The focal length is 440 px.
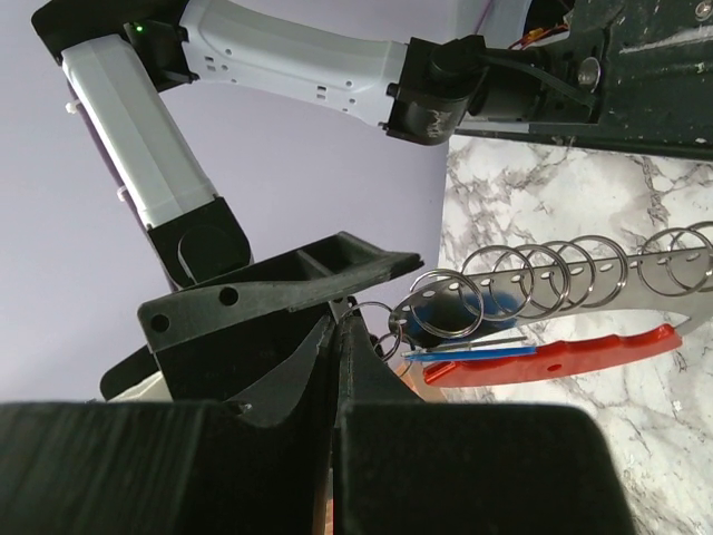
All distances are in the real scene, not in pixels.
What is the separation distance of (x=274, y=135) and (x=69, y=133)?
0.900 ft

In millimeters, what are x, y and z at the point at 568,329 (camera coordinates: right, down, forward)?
(188, 50, 393)

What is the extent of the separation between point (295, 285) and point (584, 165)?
31.0 centimetres

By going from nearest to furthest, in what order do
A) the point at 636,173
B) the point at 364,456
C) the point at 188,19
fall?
the point at 364,456 < the point at 636,173 < the point at 188,19

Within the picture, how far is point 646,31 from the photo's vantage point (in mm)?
301

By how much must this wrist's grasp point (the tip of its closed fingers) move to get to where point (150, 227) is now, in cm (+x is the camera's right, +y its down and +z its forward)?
(-13.2, -4.9, 13.9)

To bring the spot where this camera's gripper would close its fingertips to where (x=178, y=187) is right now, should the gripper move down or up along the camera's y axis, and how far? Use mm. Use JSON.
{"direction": "up", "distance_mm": 78}

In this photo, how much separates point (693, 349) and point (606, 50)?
0.232 metres

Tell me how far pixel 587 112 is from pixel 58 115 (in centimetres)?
61.4

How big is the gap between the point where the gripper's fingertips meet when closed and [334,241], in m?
0.071

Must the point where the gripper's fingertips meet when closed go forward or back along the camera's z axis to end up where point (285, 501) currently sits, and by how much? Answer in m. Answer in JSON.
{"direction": "back", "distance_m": 0.092}

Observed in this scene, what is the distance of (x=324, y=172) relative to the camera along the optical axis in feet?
2.347

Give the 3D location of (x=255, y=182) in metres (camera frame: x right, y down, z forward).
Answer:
(-0.169, -0.146, 0.702)

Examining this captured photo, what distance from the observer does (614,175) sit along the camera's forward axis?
33.5cm

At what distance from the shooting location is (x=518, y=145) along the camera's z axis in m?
0.479

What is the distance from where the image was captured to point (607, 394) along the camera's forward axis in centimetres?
34.2

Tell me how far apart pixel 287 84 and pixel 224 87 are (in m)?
0.297

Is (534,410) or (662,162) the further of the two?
(662,162)

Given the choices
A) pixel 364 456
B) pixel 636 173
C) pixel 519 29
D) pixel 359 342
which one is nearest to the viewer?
pixel 364 456

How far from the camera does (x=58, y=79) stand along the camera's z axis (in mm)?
539

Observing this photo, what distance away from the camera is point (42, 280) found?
0.627 meters

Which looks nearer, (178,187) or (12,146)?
(178,187)

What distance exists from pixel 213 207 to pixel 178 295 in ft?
0.432

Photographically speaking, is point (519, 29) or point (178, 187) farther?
point (519, 29)

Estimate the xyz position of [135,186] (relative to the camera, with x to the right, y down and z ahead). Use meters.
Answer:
(-0.156, -0.060, 0.301)

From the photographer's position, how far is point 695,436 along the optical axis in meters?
0.267

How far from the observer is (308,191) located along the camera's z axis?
721 millimetres
